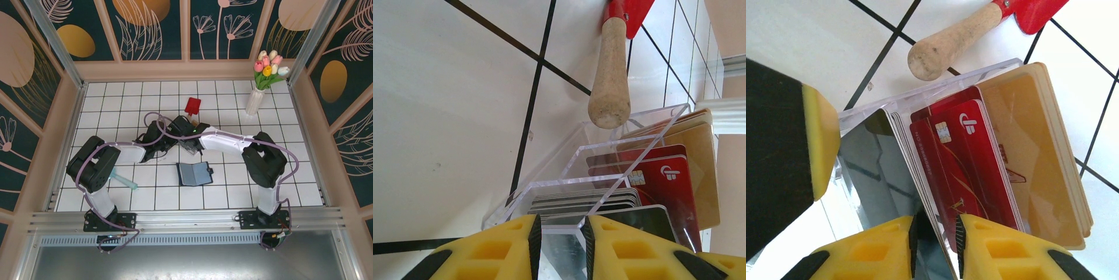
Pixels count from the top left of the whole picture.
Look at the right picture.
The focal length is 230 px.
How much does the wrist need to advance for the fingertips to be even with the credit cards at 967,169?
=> 2.7 cm
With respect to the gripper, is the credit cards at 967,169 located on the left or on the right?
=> Right
